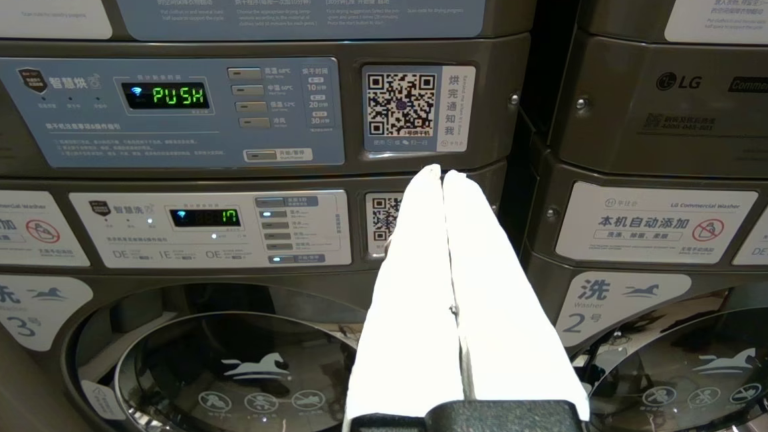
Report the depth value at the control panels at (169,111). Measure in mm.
381 mm
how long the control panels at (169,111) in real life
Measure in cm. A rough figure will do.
28 cm
